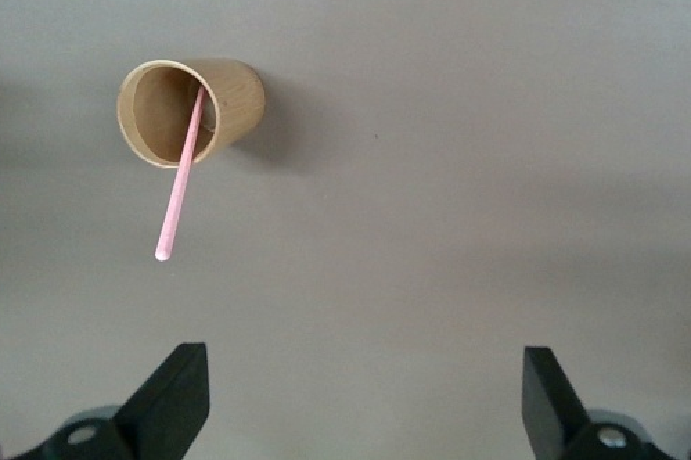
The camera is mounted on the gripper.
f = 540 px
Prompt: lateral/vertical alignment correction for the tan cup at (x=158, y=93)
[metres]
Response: left: 0.195 / up: 0.085

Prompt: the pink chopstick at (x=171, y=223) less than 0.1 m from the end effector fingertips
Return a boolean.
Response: false

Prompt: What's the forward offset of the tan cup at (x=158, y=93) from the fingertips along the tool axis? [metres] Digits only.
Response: 0.298

